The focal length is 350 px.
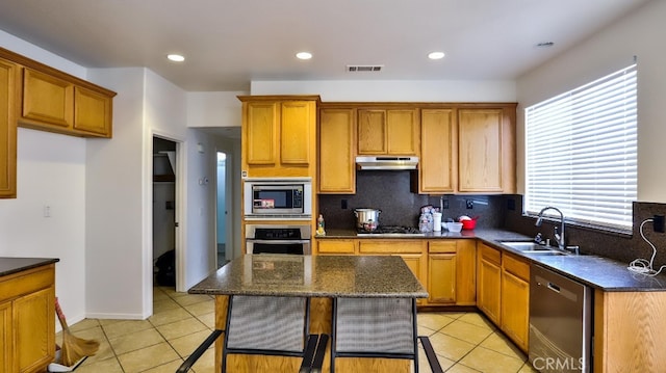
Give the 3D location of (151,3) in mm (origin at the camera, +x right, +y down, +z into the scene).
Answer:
(-1193, -1204, 2289)

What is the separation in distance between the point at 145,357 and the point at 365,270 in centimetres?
207

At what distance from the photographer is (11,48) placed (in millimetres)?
2787

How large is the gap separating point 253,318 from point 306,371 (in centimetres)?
52

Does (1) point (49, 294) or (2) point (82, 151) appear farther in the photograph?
(2) point (82, 151)

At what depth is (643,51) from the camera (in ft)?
7.66

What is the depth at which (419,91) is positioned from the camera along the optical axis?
407 centimetres

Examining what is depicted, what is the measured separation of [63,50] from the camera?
122 inches

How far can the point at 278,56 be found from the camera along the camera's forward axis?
3260 millimetres

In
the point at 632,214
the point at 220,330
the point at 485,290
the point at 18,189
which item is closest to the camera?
the point at 220,330

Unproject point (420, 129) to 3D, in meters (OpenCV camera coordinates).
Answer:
(1.01, -0.66, 3.99)

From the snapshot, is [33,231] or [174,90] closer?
[33,231]

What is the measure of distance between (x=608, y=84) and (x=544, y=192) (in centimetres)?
121

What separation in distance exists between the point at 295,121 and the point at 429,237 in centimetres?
187

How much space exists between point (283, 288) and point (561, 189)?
2849 mm

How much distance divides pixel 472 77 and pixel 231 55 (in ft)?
8.60

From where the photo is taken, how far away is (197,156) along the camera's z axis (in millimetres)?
4766

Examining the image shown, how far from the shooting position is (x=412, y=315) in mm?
1738

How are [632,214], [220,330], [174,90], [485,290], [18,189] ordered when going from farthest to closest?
[174,90] > [485,290] > [18,189] > [632,214] > [220,330]

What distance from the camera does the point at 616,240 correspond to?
2.54m

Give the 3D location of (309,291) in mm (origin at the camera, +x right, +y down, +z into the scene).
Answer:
(-112, 501, 1661)

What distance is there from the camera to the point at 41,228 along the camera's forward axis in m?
3.08
